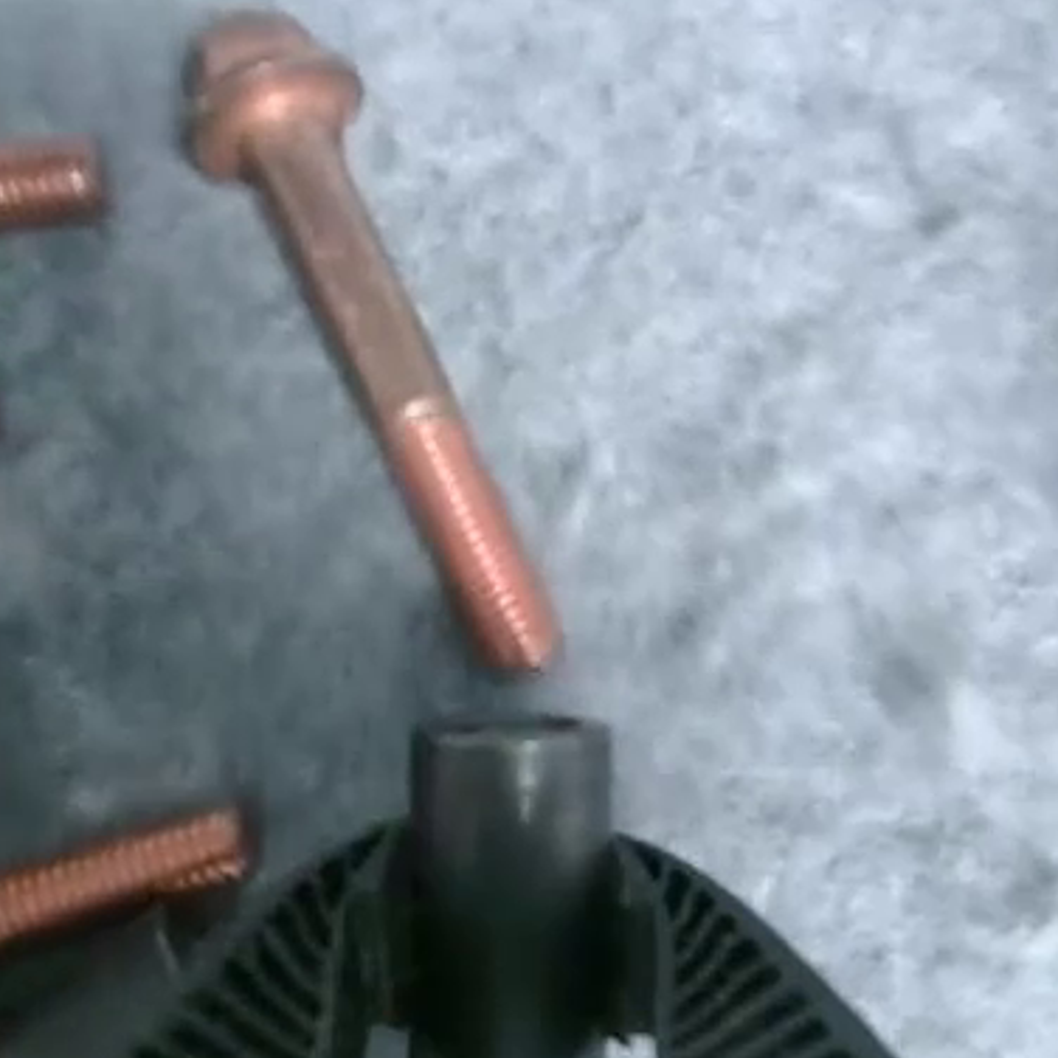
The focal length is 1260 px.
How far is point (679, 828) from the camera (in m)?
0.134
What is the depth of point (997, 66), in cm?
15.5
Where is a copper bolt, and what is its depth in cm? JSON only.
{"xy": [274, 99], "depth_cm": 13.4}
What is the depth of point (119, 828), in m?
0.131
